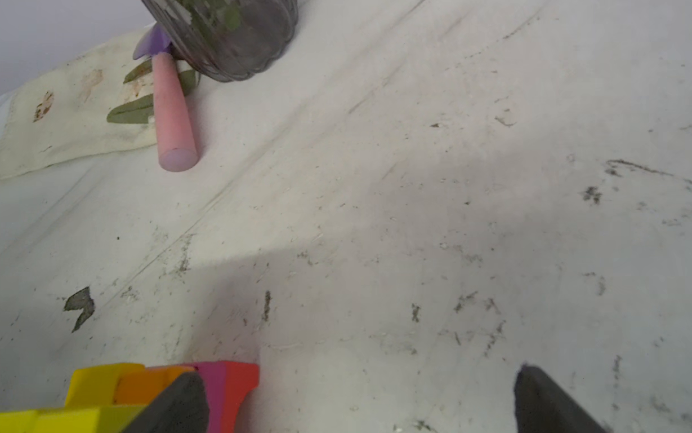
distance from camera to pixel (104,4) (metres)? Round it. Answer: Close to 0.38 metres.
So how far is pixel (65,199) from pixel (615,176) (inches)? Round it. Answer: About 16 inches.
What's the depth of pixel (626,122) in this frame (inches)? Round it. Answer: About 7 inches from the camera.
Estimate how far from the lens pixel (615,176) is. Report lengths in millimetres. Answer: It's about 170 millimetres away.
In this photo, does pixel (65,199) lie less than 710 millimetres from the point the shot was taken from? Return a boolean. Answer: True
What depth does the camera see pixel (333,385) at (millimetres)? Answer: It's roughly 192 millimetres from the lens.
